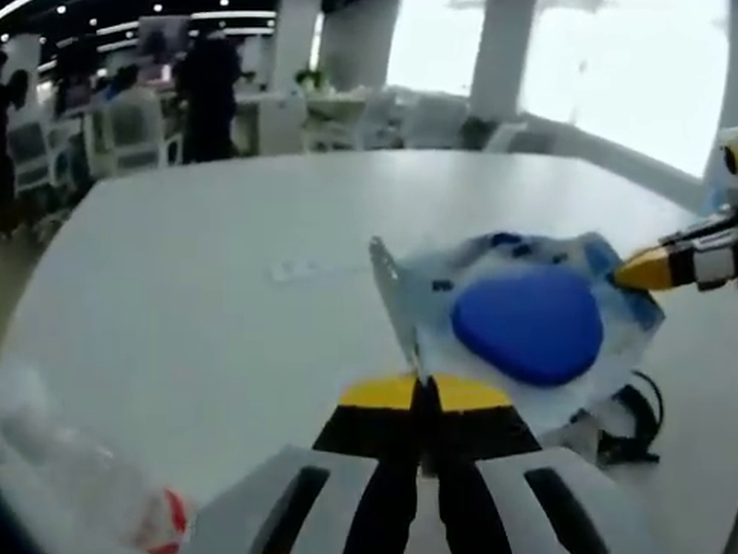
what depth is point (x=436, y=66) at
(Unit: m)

3.068

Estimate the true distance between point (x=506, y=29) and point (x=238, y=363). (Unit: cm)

326.1

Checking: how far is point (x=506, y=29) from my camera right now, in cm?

209.2

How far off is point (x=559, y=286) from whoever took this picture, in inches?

6.7

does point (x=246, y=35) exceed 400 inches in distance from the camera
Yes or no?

no

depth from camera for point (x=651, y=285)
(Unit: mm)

157

